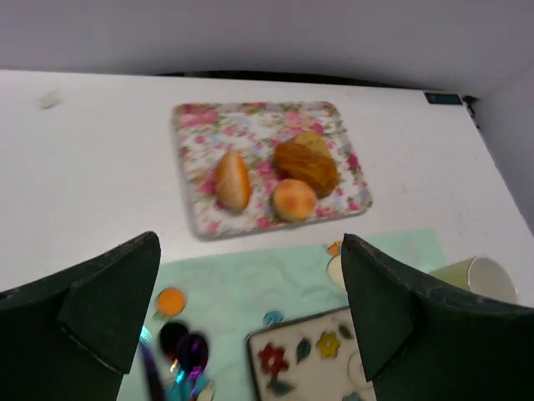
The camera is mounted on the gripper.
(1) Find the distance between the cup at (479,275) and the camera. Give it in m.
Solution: The cup at (479,275) sits about 0.42 m away.
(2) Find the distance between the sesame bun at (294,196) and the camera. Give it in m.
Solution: The sesame bun at (294,196) sits about 0.45 m away.
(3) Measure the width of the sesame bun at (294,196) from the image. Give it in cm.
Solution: 6 cm wide.
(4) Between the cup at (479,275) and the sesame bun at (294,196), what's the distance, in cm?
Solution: Estimated: 26 cm.
